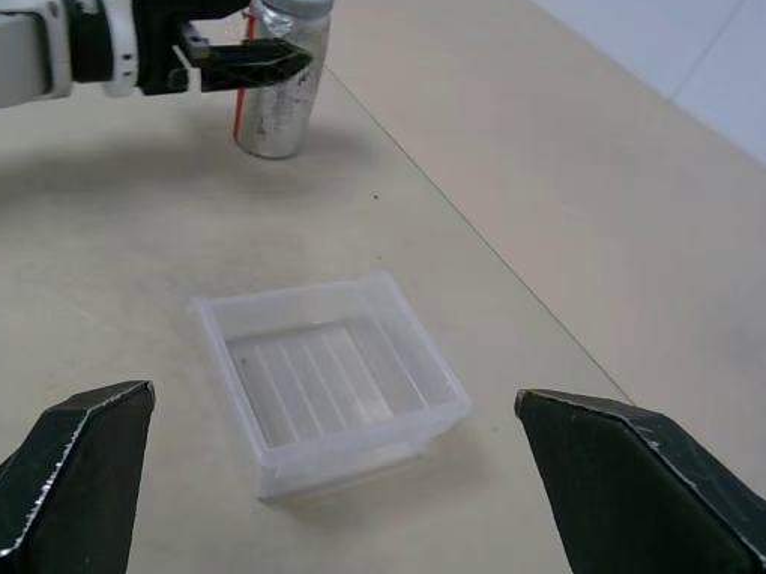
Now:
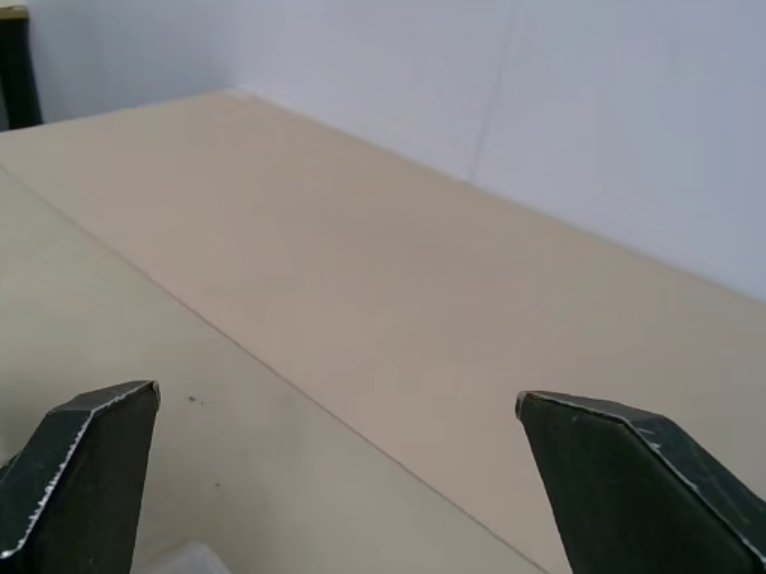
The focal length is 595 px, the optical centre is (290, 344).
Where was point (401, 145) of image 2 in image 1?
[601, 42]
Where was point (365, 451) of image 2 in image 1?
[480, 288]
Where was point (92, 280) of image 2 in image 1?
hidden
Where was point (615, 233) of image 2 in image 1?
out of view
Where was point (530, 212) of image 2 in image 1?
[713, 145]
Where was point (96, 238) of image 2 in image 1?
hidden
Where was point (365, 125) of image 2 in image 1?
[570, 13]
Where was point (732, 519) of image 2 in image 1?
on the gripper
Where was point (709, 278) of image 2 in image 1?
out of view
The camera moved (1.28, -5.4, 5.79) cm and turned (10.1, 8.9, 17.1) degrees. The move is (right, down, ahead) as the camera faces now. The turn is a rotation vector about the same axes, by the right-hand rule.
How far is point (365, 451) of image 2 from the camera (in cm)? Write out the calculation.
In image 1: (480, 288)
Lens distortion: small
Without the rotation = (480, 288) rotated by (-10.1, -8.9, -17.1) degrees = (374, 354)
Disparity in y = 354 − 451 = -97 px
Pixels from centre = 354 − 344 = 10 px
Depth = (focal length × move down − pixels from centre × move ahead) / disparity = (595 × (-5.4) − 10 × 5.79) / (-97) = (-3213 − 57.9) / (-97) = -3270.9 / (-97) = 33.7 cm
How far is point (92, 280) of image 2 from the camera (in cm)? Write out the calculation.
In image 1: hidden, so can't triangulate
Estimated depth ≈ 44.9 cm
